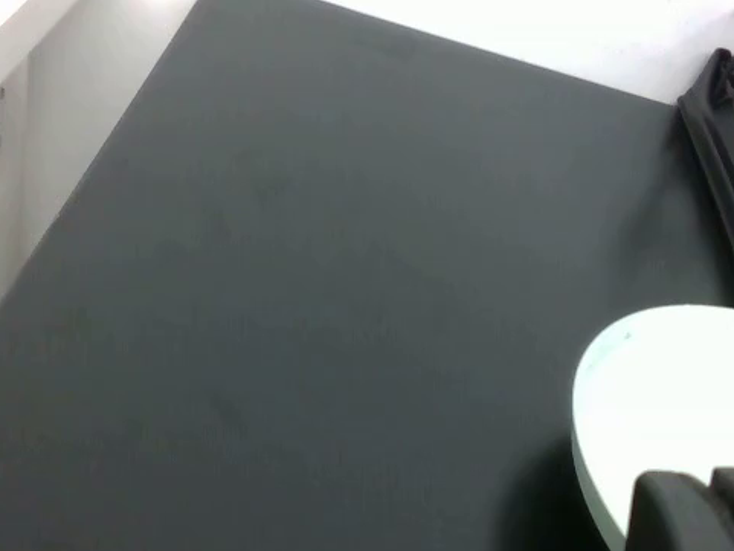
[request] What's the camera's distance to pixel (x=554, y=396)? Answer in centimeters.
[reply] 38.1 centimeters
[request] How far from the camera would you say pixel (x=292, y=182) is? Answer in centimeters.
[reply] 45.3 centimeters
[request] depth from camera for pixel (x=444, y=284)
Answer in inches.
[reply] 16.6 inches
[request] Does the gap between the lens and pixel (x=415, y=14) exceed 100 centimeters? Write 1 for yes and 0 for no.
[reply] 0
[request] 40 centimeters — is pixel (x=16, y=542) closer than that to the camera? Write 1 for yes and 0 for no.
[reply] 1
